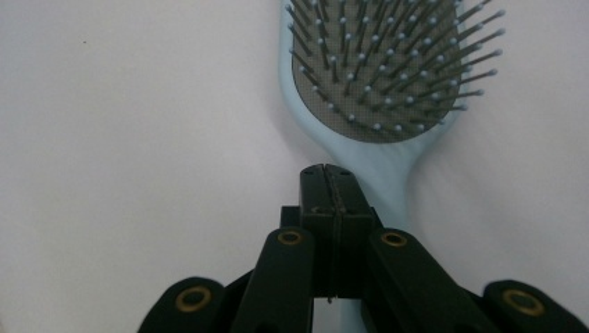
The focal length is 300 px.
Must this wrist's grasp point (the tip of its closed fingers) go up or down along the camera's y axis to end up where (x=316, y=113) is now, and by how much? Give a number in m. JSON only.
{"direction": "up", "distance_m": 0.023}

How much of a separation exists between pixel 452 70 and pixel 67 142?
15.7 cm

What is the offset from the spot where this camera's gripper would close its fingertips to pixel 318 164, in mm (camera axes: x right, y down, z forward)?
(1, -7, 8)

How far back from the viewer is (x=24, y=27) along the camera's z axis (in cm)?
14.7

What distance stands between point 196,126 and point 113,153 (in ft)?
0.129

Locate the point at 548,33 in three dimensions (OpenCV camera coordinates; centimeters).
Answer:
(10.8, -5.6, 12.7)

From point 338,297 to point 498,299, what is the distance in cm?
3.7

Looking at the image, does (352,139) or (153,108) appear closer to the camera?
(352,139)

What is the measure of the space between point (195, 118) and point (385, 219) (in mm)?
91

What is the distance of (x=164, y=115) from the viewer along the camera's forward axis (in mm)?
134

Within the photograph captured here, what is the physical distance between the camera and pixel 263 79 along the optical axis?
0.438 feet

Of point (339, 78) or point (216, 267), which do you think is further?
point (216, 267)

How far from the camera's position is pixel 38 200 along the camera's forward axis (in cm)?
13.3

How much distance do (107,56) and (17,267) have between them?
0.331ft

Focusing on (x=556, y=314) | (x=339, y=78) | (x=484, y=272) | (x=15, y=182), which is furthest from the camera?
(x=15, y=182)

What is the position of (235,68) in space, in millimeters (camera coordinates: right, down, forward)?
(-26, -44, 135)

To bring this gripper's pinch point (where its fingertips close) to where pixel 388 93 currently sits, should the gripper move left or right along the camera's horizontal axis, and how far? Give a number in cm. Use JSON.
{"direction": "right", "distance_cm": 1.9}

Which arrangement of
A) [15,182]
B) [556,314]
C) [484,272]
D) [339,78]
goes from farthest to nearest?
1. [15,182]
2. [484,272]
3. [339,78]
4. [556,314]

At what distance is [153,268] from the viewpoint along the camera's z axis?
0.408ft

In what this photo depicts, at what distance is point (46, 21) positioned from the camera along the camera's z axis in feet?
0.481

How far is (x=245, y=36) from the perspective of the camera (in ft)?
0.451

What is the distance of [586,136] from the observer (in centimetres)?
12.0

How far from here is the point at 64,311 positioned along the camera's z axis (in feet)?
0.408

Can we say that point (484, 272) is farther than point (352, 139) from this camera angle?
Yes

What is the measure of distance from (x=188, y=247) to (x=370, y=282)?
0.269 feet

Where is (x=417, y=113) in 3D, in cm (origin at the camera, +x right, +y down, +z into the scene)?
(3.7, -1.6, 9.0)

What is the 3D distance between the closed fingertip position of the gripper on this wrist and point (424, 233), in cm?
4.7
